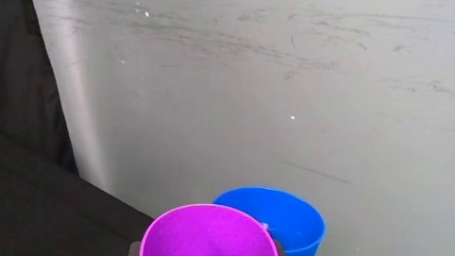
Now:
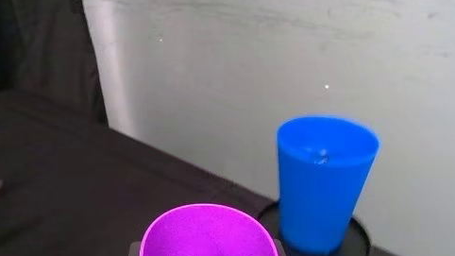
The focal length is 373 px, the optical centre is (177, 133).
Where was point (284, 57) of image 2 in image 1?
[248, 85]
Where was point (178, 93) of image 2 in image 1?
[143, 118]
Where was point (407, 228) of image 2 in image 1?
out of view
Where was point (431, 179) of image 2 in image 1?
[403, 217]
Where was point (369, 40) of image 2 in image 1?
[335, 71]
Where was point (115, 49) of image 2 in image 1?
[77, 69]
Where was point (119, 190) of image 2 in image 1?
[55, 247]
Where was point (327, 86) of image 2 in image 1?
[293, 117]
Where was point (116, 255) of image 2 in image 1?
out of view
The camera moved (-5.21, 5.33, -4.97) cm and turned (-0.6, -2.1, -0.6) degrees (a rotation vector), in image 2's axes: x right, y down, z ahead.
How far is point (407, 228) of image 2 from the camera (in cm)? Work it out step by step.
Match in image 1: out of view, so can't triangulate
Depth ≈ 67.1 cm
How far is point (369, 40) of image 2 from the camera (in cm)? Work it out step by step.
Match in image 1: (335, 71)
Lens distortion: small
With the camera's turn undone = (335, 71) rotated by (0.6, 2.1, 0.6) degrees = (352, 68)
Shift in y = 68 - 40 = 28 px
Pixels from centre = 68 - 133 = -65 px
Depth = (focal length · move down - pixels from centre · move ahead) / shift = (373 · 5.33 - (-65) · (-4.97)) / 28 = (1988.09 - 323.05) / 28 = 1665.04 / 28 = 59.5 cm
